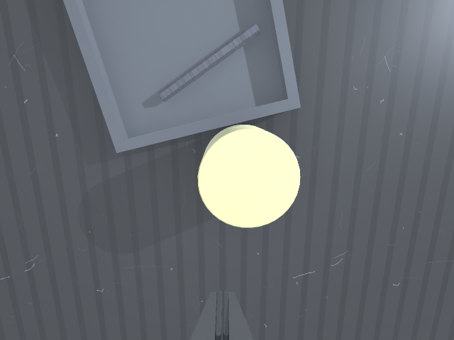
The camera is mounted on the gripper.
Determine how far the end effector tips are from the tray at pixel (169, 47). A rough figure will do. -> About 5 in.
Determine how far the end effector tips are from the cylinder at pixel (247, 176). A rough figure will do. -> About 2 in.
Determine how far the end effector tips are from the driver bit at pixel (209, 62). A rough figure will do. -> About 5 in.
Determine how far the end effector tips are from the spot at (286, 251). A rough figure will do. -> About 4 in.
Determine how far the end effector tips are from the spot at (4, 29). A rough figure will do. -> About 7 in.
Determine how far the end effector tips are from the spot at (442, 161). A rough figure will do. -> About 7 in.
